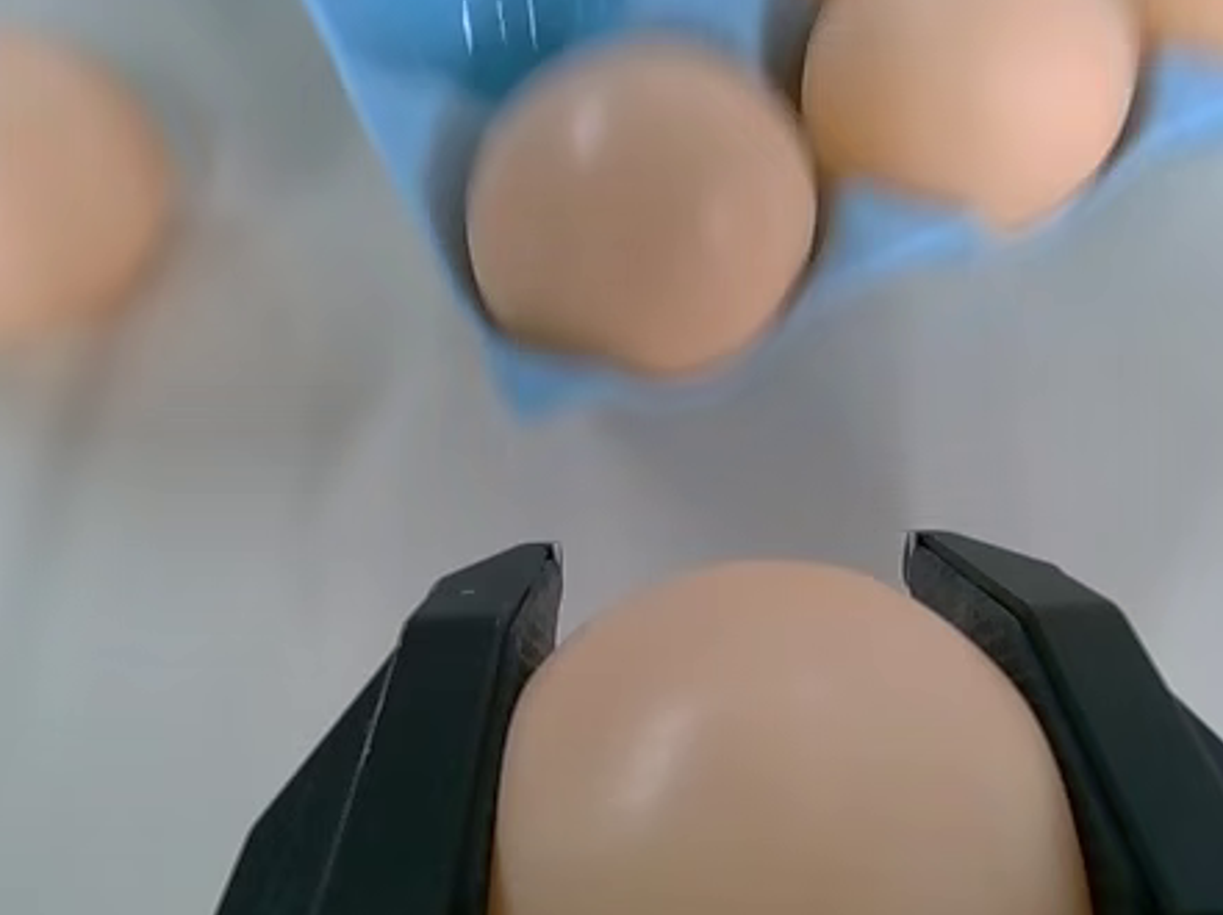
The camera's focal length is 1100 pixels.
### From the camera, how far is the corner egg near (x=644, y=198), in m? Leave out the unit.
0.112

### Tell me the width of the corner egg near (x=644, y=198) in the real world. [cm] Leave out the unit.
3.8

